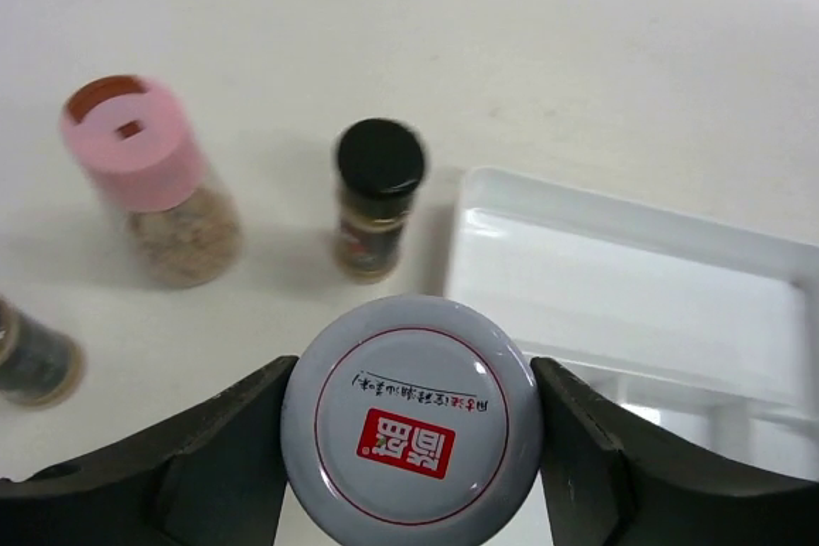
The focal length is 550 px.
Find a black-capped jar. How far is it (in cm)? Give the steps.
Position in the image: (381, 163)
Edges: (340, 200), (412, 200)
Size in the image = 412 - 340 = 72 px
Physical size ≈ 3.3 cm
Distance from the camera = focal length × physical size / size in the image = 550 × 3.3 / 72 = 25.2 cm
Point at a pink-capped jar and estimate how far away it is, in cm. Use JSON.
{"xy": [123, 123], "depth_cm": 21.8}
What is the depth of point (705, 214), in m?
0.394
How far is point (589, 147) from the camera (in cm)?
39.3
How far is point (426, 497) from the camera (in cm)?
11.8
